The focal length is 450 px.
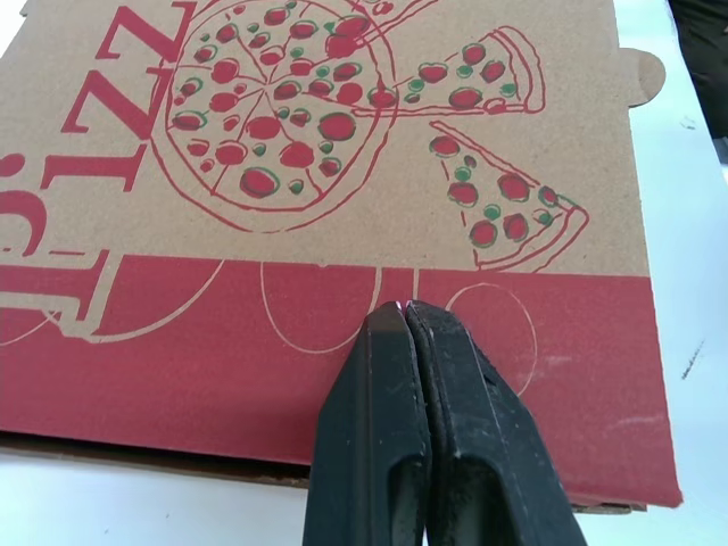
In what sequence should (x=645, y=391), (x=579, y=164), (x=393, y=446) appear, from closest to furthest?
(x=393, y=446), (x=645, y=391), (x=579, y=164)

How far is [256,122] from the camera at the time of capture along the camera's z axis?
5.35 inches

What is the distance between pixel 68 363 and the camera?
0.361ft

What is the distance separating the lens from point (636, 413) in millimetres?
88

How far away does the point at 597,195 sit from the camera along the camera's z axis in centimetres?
11.3

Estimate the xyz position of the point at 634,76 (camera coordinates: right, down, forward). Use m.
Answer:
(0.073, -0.053, 0.126)

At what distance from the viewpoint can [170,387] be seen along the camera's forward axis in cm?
10.4

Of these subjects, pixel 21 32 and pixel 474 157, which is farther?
pixel 21 32

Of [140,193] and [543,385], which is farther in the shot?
[140,193]

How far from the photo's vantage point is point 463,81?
13.3 centimetres

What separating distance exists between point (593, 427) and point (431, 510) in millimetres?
43

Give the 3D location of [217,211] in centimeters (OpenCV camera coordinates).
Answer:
(-4.1, -1.6, 12.4)

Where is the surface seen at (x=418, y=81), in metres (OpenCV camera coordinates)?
(0.014, -0.055, 0.134)

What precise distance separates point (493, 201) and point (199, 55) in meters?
0.11

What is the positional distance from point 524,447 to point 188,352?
0.257 ft

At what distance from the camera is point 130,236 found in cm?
12.4

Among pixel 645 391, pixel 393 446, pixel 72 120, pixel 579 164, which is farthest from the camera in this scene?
pixel 72 120

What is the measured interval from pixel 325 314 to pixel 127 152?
0.272 ft

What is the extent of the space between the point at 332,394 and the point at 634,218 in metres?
0.08

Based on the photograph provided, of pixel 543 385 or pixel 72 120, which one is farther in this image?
pixel 72 120

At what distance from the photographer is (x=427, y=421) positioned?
65 mm

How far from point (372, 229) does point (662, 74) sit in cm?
9.2

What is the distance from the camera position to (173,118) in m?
0.14
